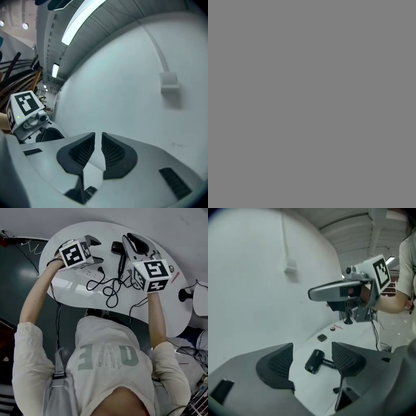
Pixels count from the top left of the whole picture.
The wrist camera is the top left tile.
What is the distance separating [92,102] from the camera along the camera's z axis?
0.598 meters

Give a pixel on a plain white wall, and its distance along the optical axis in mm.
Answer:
[132, 81], 366 mm

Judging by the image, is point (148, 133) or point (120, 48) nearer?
point (148, 133)

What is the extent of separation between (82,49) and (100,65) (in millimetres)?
1234

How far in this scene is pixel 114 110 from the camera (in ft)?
1.341

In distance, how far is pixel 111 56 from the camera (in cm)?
57.9

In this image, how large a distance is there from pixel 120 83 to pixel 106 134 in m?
0.405

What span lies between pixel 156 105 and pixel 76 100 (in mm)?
962

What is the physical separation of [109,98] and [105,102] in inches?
1.85

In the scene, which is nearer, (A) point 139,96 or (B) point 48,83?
(A) point 139,96

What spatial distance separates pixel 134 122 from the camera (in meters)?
0.308

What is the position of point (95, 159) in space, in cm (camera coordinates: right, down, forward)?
(-5.9, 44.7, 38.9)

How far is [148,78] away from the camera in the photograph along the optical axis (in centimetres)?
29.6

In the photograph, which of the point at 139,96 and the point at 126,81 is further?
the point at 126,81

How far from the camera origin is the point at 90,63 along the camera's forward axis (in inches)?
37.35

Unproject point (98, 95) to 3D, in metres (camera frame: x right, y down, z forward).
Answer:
(-0.051, -0.082, 0.568)

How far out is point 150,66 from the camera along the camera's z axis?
0.957 ft

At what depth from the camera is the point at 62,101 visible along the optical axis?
1758 mm
